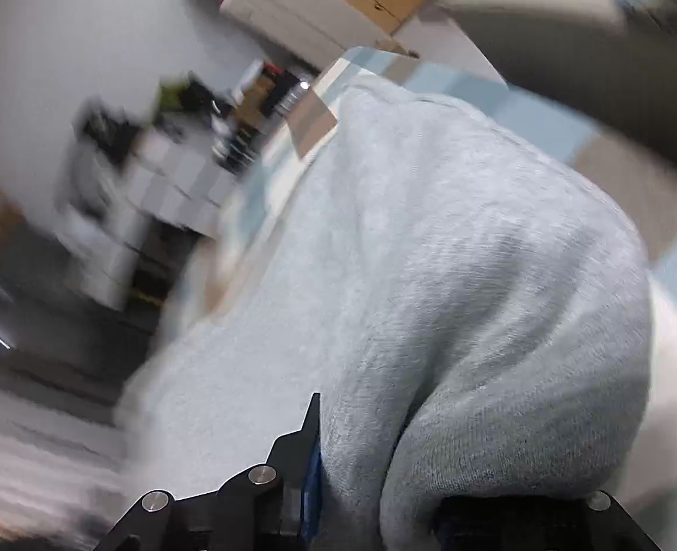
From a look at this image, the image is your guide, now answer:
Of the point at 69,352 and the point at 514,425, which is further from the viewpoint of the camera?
the point at 69,352

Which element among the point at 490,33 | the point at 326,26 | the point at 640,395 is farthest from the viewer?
the point at 326,26

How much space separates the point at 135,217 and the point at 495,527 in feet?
5.335

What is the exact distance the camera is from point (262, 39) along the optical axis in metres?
1.386

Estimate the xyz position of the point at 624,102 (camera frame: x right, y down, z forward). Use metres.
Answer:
(0.117, -0.078, 0.105)

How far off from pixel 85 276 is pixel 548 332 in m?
1.932

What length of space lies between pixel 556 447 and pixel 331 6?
1.358 metres

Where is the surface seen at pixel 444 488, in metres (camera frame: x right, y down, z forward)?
(0.021, 0.043, 0.062)

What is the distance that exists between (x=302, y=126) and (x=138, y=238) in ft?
4.504

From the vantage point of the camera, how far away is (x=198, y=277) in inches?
23.49

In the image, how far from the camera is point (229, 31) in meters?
1.324

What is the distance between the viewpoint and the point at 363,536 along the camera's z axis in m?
0.081

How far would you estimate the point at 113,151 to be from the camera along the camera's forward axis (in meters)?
1.222

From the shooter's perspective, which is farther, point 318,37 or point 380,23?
point 380,23

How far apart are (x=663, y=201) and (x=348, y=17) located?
129.7cm

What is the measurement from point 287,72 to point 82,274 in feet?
4.409

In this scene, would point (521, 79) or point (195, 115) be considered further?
point (195, 115)

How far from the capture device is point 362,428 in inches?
3.09

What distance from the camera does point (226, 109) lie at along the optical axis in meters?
1.344

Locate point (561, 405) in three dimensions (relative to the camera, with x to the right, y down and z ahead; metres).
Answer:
(0.041, 0.024, 0.055)

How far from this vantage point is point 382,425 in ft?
0.254

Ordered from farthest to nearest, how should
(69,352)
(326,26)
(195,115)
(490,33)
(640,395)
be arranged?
(69,352) > (195,115) > (326,26) > (490,33) > (640,395)

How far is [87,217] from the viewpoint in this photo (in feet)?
4.389
